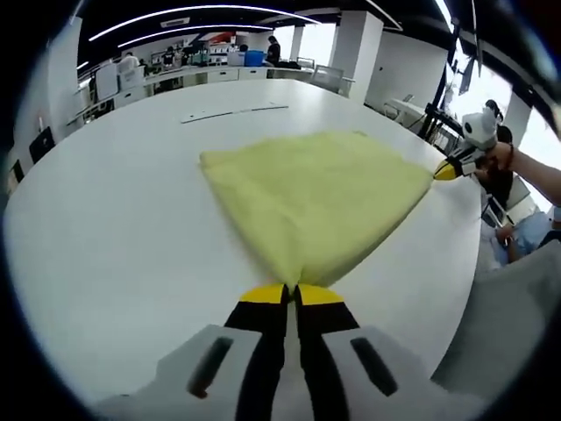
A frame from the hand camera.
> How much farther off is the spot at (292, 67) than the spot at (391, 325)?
2122 millimeters
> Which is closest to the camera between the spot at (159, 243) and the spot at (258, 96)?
The spot at (159, 243)
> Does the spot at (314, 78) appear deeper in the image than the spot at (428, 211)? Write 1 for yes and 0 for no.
1
